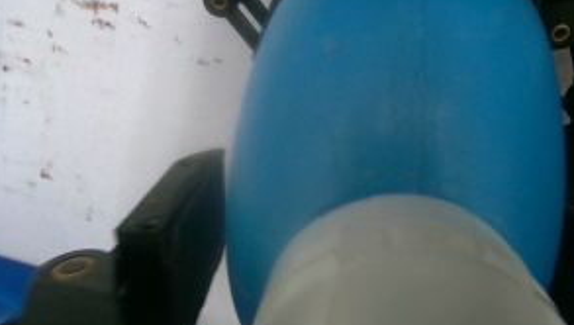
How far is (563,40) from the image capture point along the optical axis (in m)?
0.16

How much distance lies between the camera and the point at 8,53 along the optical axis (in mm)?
296

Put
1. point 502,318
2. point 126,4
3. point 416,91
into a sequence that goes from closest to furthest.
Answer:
point 502,318, point 416,91, point 126,4

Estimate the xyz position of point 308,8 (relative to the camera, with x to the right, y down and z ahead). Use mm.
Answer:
(4, -29, 79)

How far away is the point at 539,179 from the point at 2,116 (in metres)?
0.34

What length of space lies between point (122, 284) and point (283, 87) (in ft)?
0.14

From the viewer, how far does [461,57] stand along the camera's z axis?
72mm

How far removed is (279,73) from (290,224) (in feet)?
0.09

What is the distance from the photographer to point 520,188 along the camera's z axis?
0.07 meters

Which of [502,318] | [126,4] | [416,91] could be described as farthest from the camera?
[126,4]

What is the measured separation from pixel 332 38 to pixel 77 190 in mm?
292

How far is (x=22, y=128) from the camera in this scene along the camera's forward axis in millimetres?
309

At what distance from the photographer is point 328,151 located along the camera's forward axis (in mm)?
72

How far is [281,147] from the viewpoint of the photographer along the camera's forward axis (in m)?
0.08

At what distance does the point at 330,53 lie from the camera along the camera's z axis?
7.5 cm

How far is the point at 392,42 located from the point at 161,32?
9.42 inches

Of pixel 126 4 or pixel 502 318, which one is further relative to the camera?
pixel 126 4

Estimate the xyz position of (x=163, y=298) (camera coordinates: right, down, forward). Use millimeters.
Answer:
(-21, 24, 76)

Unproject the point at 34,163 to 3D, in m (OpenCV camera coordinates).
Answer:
(-0.181, 0.000, 0.315)

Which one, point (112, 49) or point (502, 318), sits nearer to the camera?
point (502, 318)

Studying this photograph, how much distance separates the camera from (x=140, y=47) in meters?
0.28

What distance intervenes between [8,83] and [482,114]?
0.33m

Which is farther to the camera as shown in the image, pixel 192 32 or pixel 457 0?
pixel 192 32
